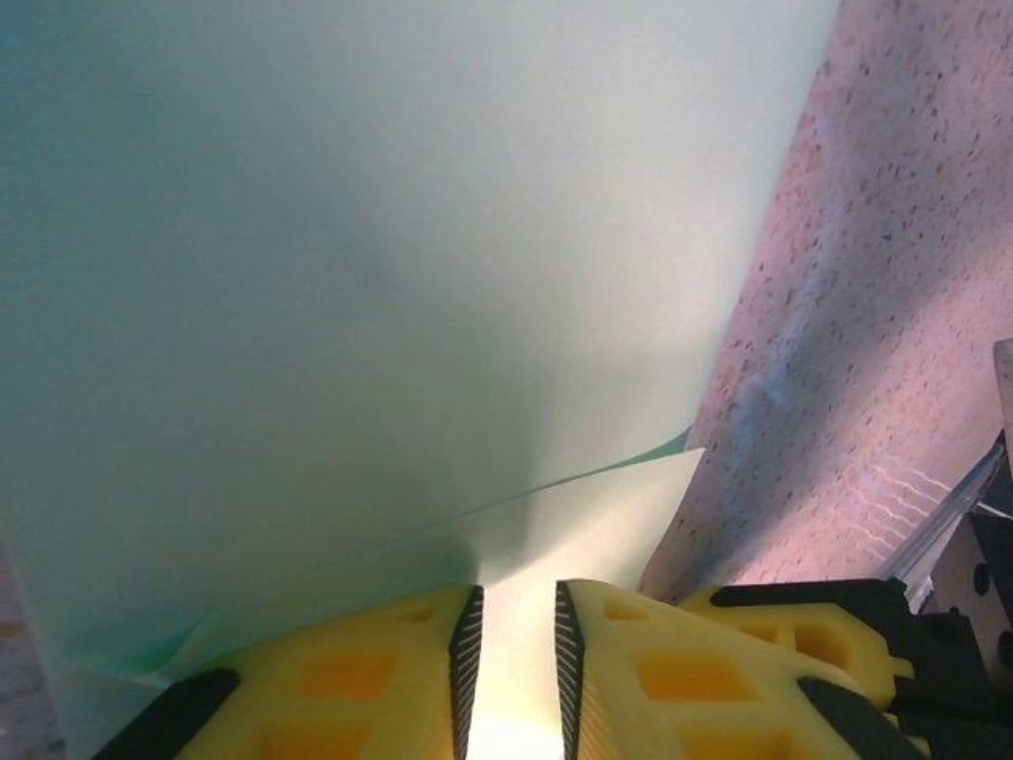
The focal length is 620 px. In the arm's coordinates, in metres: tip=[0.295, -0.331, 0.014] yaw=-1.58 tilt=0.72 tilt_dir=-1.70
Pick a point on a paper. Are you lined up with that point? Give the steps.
Paper: at (364, 273)
Spot straight below the gripper: (492, 584)
Offset right in the picture ≈ -0.015 m
Offset up in the picture ≈ 0.056 m
Picture right, in the arm's axes = (cos(yaw), sin(yaw)) = (cos(-1.58), sin(-1.58)) = (-0.009, -1.000)
Picture up, in the arm's axes = (-sin(yaw), cos(yaw)) = (1.000, -0.009)
Move = offset right × picture right + offset up × picture up = -0.015 × (-0.009, -1.000) + 0.056 × (1.000, -0.009) = (0.056, 0.014) m
Target = tip + move = (0.295, -0.331) + (0.056, 0.014) = (0.351, -0.317) m
Length of the move = √(0.056² + 0.014²) = 0.058 m
Lined up (within 0.02 m)? 0.058 ≥ 0.02, so no
